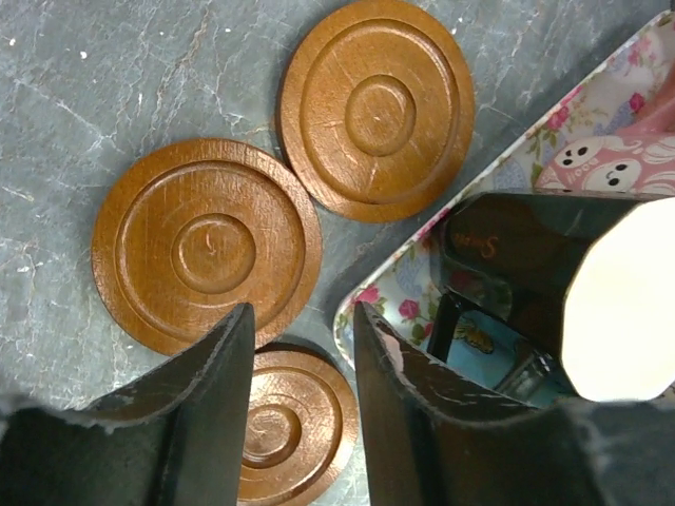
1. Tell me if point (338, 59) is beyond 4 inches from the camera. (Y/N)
Y
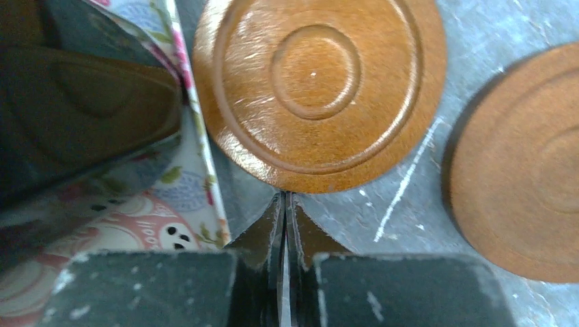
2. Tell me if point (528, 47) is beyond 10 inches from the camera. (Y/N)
N
